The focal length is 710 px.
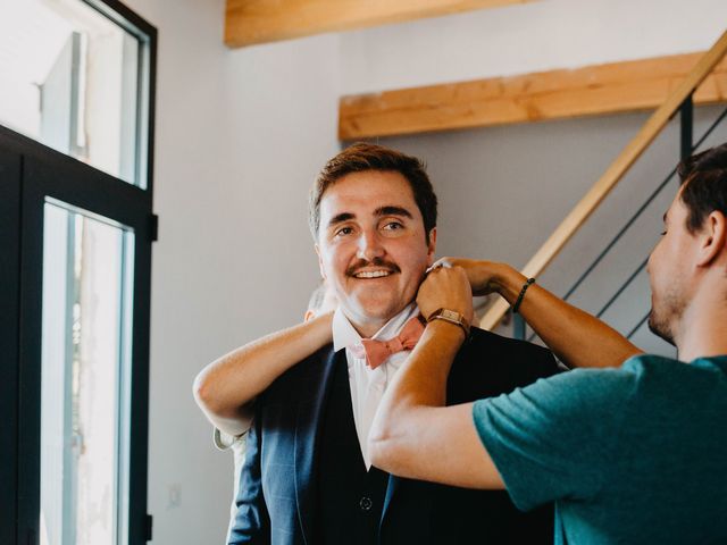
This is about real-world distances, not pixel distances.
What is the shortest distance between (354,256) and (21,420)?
1.47m

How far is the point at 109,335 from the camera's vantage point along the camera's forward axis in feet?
9.62

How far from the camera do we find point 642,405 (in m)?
0.89

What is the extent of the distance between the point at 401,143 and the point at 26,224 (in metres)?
3.22

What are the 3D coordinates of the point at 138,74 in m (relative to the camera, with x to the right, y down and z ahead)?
(-0.97, -0.85, 3.07)

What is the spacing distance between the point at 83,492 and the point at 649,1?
4178 millimetres

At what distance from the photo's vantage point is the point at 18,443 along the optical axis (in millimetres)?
2291

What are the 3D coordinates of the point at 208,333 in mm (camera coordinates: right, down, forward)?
(-763, 299, 3510)

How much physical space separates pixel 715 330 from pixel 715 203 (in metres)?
0.20

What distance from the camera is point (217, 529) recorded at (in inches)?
141

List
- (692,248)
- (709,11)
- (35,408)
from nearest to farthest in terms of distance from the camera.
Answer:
1. (692,248)
2. (35,408)
3. (709,11)

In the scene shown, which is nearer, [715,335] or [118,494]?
[715,335]

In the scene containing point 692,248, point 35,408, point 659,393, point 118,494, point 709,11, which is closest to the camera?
point 659,393

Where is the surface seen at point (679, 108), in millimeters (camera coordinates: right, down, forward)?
(1211, -628, 2730)

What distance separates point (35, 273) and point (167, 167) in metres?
0.97

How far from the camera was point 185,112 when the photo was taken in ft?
11.0

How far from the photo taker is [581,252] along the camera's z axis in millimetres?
4684

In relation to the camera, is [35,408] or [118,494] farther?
[118,494]

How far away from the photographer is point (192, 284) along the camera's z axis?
3.38 m

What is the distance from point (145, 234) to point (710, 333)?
8.11ft

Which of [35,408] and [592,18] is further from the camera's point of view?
[592,18]

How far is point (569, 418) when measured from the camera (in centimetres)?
92

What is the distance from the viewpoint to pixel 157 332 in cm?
313
